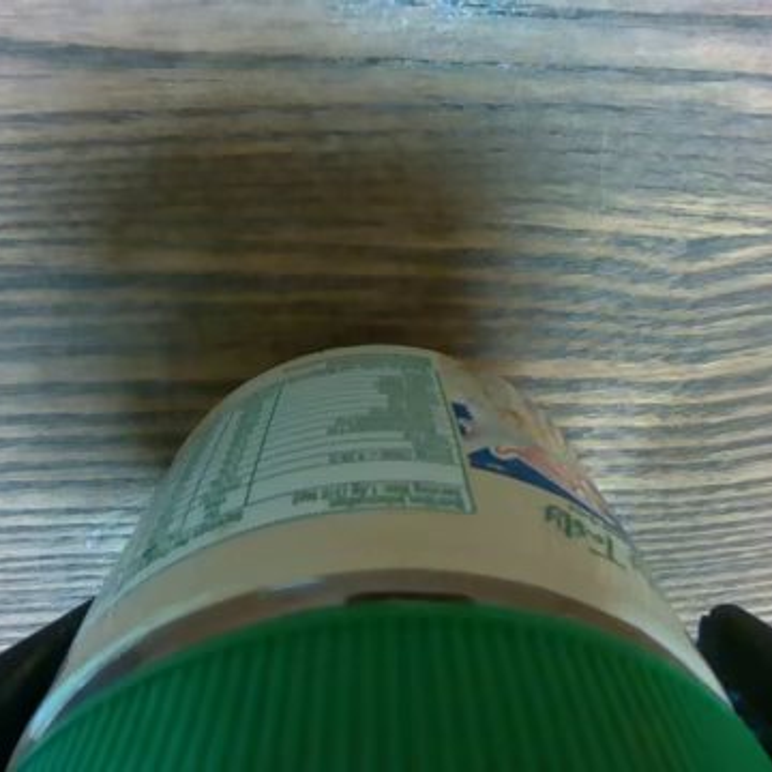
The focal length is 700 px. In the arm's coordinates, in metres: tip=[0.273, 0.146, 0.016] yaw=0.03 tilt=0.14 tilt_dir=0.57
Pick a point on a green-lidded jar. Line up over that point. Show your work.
Green-lidded jar: pixel (378, 607)
Spot straight below the gripper: (406, 540)
Offset right in the picture ≈ -0.007 m
Offset up in the picture ≈ 0.032 m, after correcting for the viewing angle (in raw pixels, the point is below the landing spot)
Picture right, in the arm's axes = (cos(yaw), sin(yaw)) = (cos(0.03), sin(0.03)) = (1.000, 0.030)
Picture up, in the arm's axes = (-sin(yaw), cos(yaw)) = (-0.030, 1.000)
Move = offset right · picture right + offset up · picture up = -0.007 · (1.000, 0.030) + 0.032 · (-0.030, 1.000) = (-0.008, 0.032) m
Goal = tip + move = (0.273, 0.146) + (-0.008, 0.032) = (0.265, 0.178) m
Length of the move = √((-0.008)² + 0.032²) = 0.033 m
Lined up to begin with (within 0.02 m)? 0.033 ≥ 0.02, so no
